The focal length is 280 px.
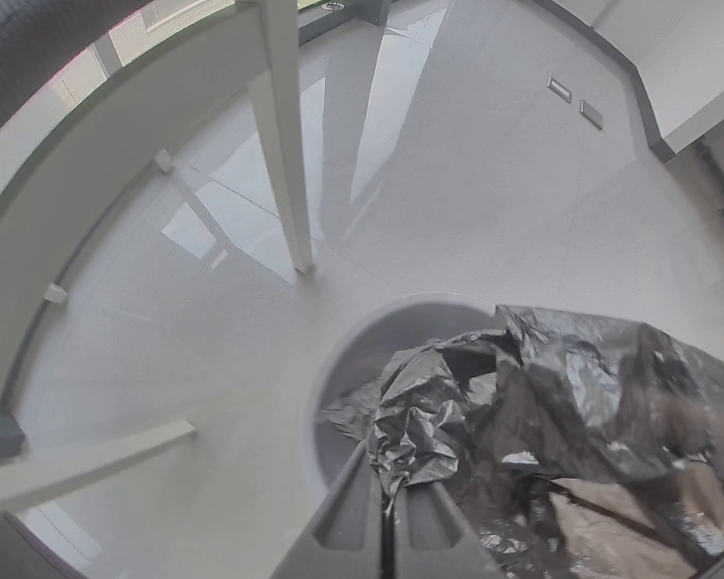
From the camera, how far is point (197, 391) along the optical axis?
398 mm

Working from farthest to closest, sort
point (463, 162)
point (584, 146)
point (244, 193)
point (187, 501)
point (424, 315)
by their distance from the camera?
point (584, 146) → point (463, 162) → point (244, 193) → point (187, 501) → point (424, 315)

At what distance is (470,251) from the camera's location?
53.3cm

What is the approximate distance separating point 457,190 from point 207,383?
60.9 centimetres

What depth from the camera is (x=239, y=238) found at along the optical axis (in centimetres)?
47.6

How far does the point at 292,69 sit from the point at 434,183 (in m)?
0.474

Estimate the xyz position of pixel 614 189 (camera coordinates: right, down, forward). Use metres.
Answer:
(0.840, -0.345, 0.689)

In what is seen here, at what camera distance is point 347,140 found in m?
0.570

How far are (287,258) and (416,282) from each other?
0.762 ft

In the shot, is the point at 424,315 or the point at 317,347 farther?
the point at 317,347

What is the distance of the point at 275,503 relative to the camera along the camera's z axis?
0.365m

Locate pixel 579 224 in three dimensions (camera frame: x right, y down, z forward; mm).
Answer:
(576, -177, 607)

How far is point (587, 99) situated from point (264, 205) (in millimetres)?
1399

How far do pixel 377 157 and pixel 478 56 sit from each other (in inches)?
27.71

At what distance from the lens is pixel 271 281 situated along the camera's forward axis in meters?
0.464

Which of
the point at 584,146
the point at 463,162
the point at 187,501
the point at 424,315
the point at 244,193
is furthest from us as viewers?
the point at 584,146

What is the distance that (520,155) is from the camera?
2.102 ft

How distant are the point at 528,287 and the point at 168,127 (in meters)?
0.616

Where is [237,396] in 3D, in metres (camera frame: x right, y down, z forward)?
(-0.199, 0.167, 0.405)

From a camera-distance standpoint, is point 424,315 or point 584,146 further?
point 584,146

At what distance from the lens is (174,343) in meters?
0.412

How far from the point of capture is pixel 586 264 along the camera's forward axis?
574mm
